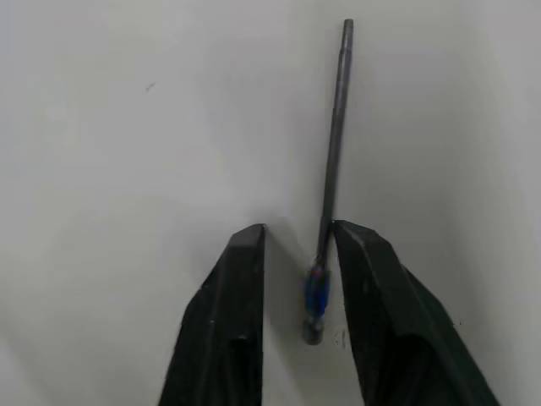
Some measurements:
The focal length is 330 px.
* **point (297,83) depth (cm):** 9.1
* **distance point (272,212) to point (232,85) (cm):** 3.8
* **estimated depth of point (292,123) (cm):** 9.3
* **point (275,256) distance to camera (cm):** 10.2
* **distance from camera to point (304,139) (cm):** 9.4
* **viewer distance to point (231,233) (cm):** 10.2
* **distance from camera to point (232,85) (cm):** 9.2
